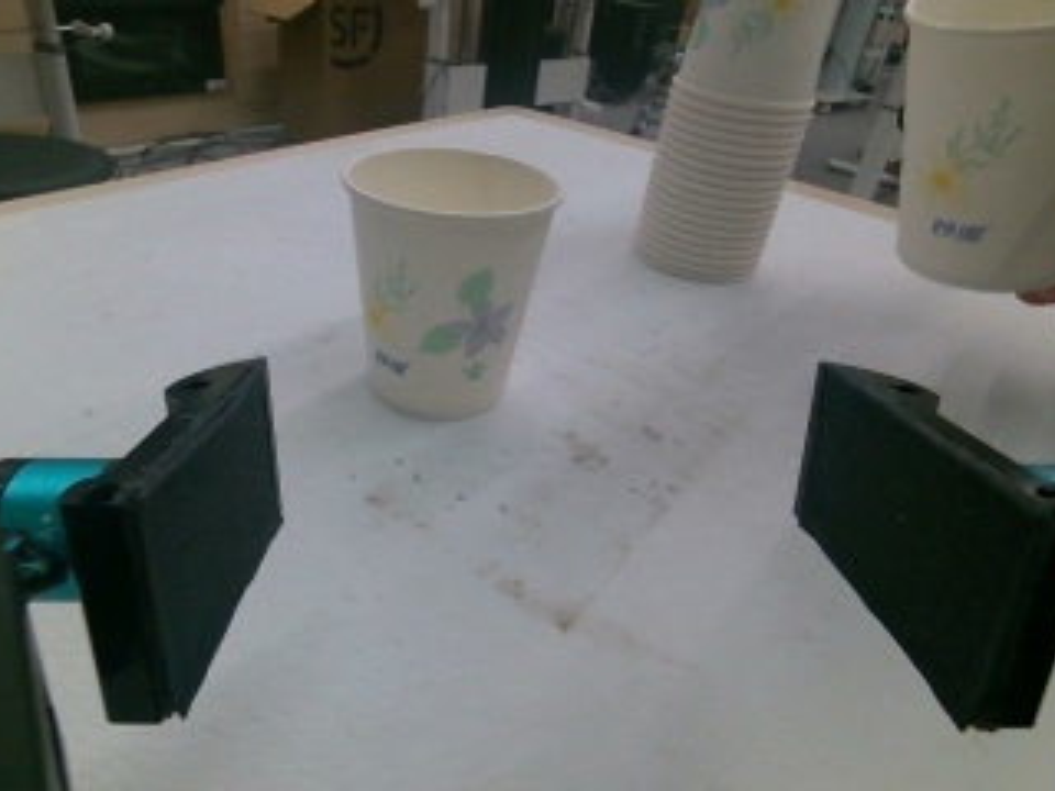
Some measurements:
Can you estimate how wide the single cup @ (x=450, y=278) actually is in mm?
58
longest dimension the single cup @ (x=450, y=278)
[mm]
100
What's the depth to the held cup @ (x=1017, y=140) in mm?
201
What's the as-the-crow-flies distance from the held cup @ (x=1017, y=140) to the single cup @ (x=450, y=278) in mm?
167
